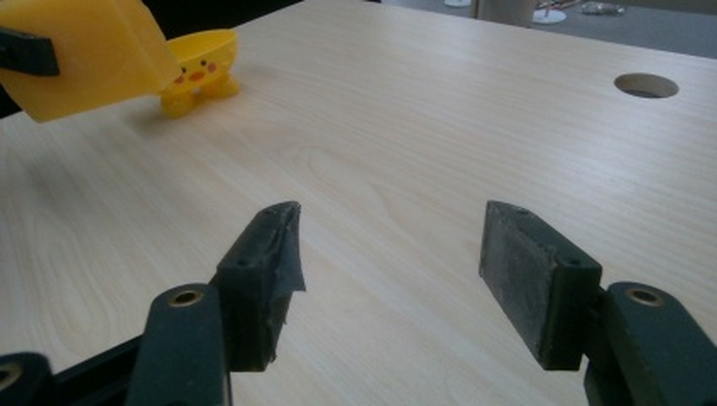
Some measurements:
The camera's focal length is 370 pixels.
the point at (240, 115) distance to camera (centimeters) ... 38
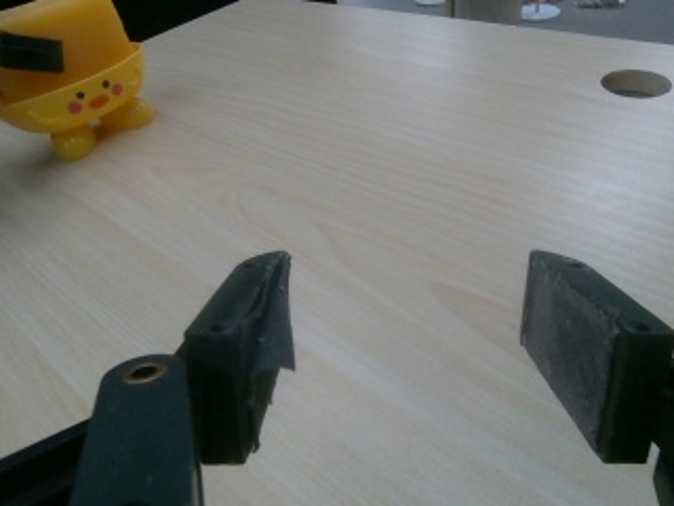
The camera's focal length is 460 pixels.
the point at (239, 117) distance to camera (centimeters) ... 40
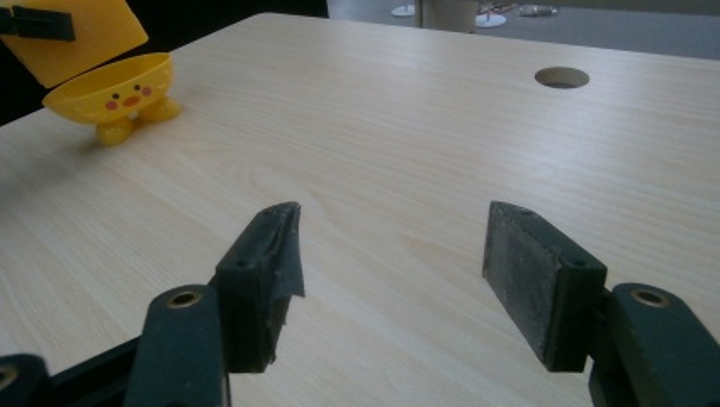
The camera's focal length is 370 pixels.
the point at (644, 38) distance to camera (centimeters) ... 181
